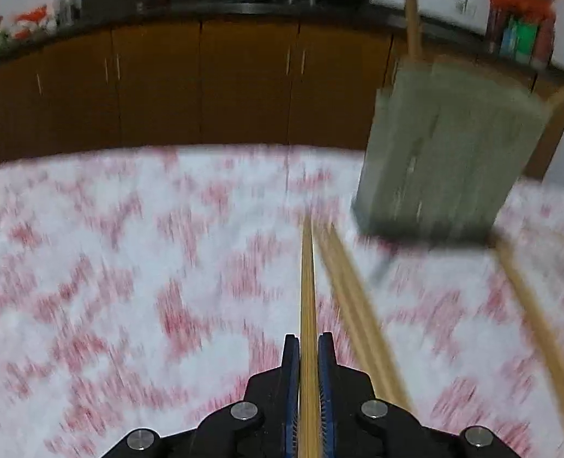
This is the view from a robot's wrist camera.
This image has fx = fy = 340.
<question>Does the spot at (x=67, y=265) appear deeper in the image than the spot at (x=359, y=223)?</question>
<answer>no</answer>
<question>How much further from the camera does the spot at (x=463, y=278) appear to be than the spot at (x=189, y=303)? Measure in cm.</question>
<answer>Depth difference is 3.5 cm.</answer>
<question>Please report the distance between the lens and the spot at (x=62, y=354). Measure in cm.</question>
<answer>It's 16.8 cm away.</answer>
<question>Distance of the spot at (x=82, y=68) from the lens? Measure in cm.</question>
<answer>That's 115.8 cm.</answer>
<question>Range to the spot at (x=271, y=194)? Measure in cm.</question>
<answer>It's 31.1 cm away.</answer>
